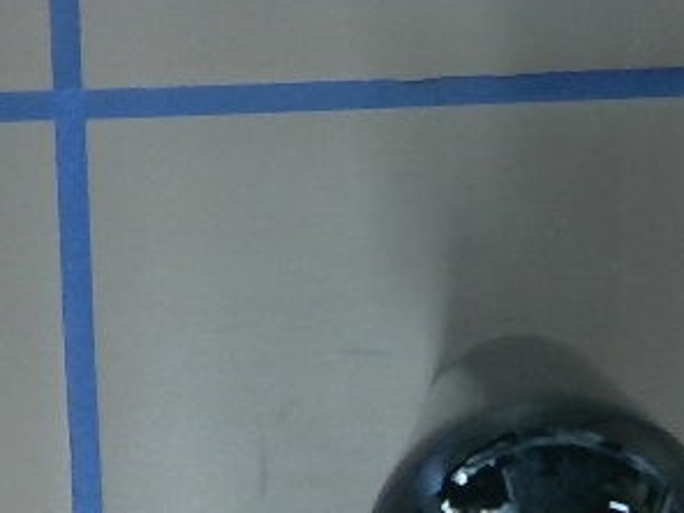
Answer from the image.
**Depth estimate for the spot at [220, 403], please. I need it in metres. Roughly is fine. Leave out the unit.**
0.37

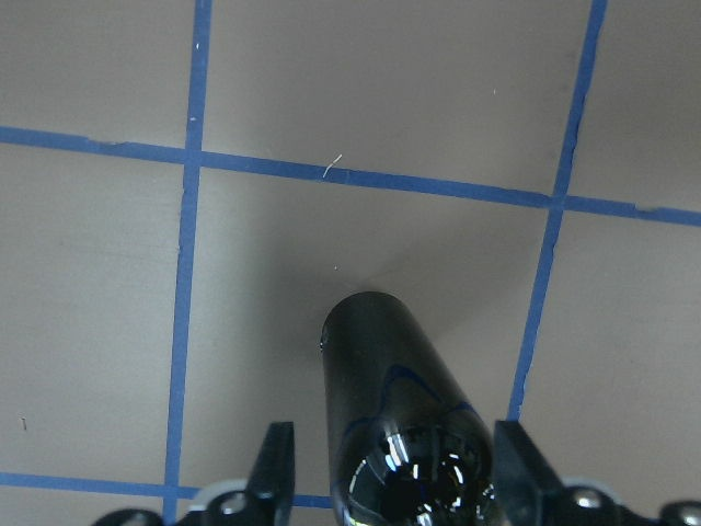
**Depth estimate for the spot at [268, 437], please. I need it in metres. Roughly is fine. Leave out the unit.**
0.14

